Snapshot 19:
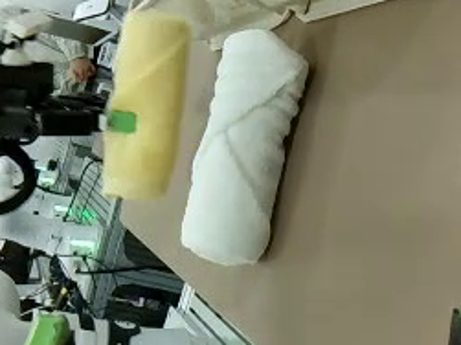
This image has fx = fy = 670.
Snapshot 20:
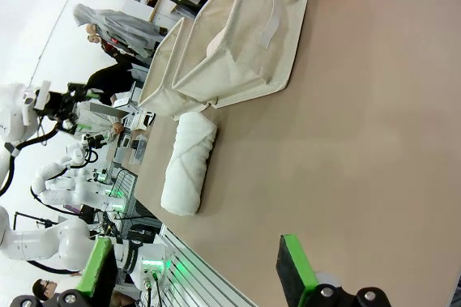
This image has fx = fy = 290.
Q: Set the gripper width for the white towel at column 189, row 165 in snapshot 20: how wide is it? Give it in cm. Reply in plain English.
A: Just about 8 centimetres.
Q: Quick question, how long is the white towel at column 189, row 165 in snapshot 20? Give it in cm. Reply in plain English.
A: I'd say 22 centimetres.
